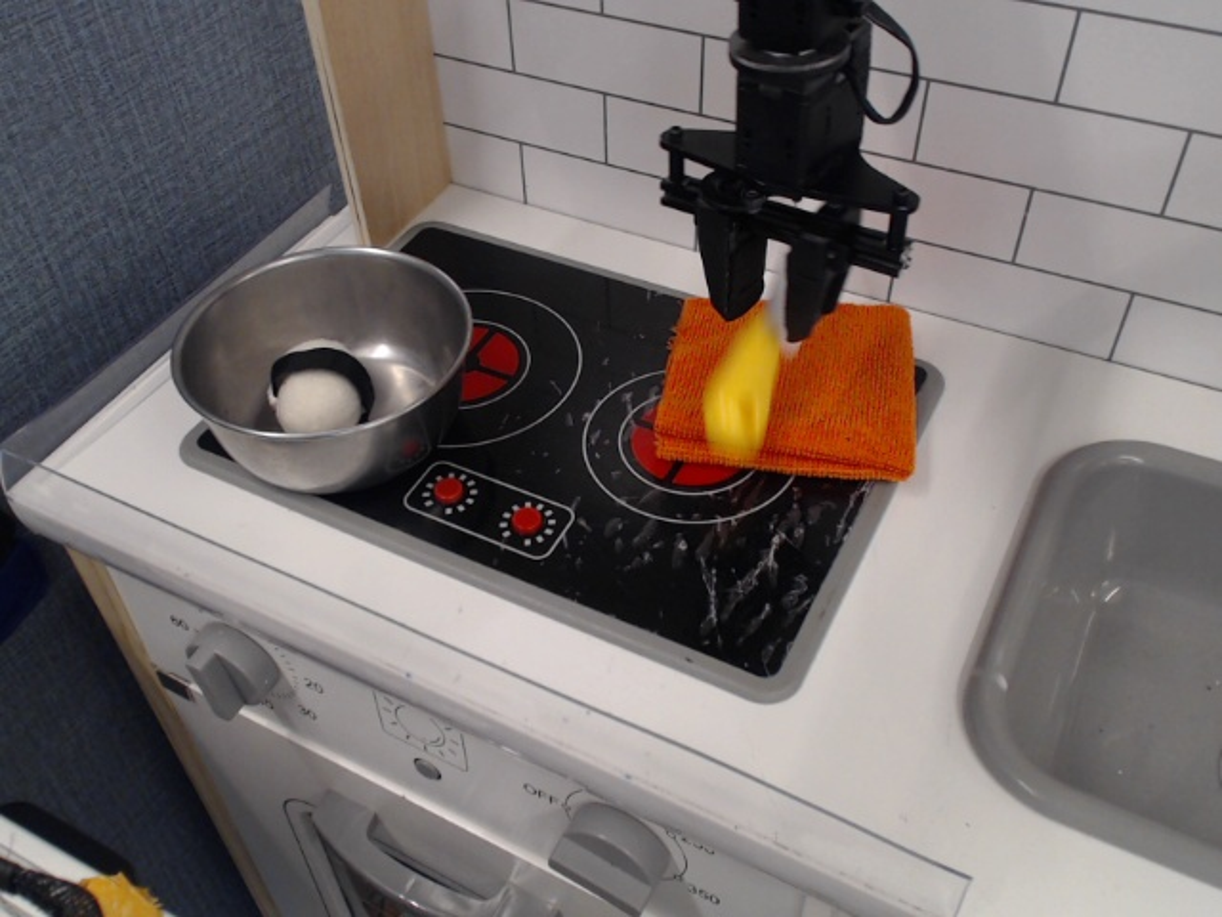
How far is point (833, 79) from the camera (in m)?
0.391
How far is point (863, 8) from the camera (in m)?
0.374
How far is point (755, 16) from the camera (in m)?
0.373
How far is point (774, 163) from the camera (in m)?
0.404
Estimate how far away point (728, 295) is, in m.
0.452
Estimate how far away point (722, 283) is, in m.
0.450
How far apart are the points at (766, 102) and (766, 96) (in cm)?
0.2
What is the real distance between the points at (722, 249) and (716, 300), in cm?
2.6
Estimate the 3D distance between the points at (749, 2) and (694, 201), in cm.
8.9
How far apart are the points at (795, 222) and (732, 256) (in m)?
0.031
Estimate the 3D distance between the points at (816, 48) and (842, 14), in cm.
1.4
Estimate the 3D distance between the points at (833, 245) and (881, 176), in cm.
2.9
